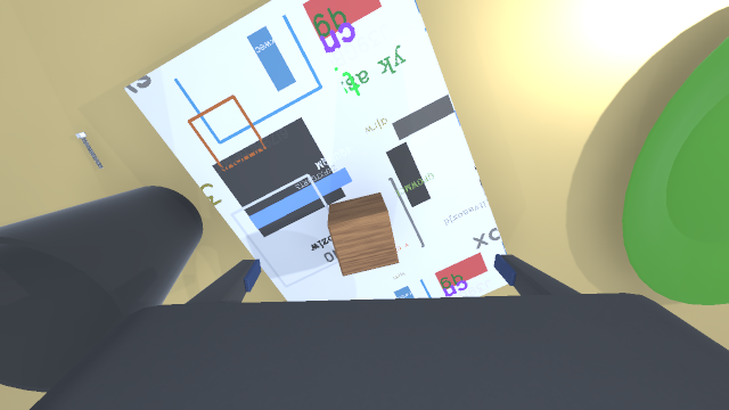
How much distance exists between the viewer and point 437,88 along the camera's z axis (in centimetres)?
18.0

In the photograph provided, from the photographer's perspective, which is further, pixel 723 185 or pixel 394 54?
pixel 723 185

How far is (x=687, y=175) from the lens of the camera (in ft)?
0.798

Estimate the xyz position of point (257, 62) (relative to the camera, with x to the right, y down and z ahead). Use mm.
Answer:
(-60, -81, 167)

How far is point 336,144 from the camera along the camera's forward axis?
18.7cm

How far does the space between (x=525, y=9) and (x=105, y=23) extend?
26.4 centimetres

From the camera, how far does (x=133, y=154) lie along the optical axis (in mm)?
207

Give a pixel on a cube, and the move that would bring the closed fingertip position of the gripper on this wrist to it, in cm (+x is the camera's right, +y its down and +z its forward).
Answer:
(361, 234), offset (-0.8, -0.7, 4.8)

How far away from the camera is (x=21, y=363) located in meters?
0.146

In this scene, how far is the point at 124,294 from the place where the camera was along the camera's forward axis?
0.131 m

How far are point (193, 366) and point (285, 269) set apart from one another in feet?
0.563

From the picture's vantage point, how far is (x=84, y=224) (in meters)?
0.139

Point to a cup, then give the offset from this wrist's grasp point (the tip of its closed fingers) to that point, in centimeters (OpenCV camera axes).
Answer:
[67, 301], offset (-18.3, 3.3, 5.2)

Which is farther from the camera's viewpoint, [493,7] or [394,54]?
[493,7]

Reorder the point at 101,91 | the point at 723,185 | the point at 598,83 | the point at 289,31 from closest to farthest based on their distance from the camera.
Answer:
the point at 289,31 → the point at 101,91 → the point at 598,83 → the point at 723,185

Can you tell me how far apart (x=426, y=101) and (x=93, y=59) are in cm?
21.0

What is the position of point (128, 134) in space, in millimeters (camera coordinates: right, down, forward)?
(-162, -48, 202)

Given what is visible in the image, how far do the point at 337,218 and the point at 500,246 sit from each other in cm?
13.2

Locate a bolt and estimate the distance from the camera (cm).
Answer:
(89, 147), 20.0 cm

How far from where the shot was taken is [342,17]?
16.2 centimetres

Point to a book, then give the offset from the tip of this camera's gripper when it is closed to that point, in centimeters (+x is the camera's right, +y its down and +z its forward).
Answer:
(327, 139), offset (-2.9, -6.5, 6.2)
